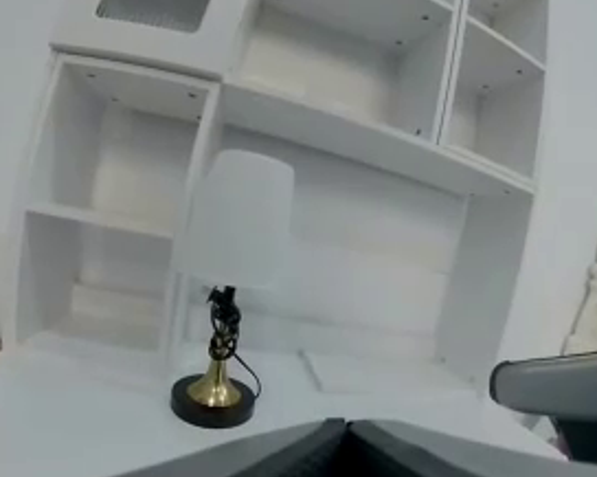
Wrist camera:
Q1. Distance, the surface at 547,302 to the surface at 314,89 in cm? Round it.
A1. Approximately 105 cm.

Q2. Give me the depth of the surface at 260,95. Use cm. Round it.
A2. About 55 cm.

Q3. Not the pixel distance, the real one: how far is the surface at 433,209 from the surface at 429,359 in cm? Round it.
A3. About 44 cm apart.

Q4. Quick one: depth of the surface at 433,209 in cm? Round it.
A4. About 87 cm.

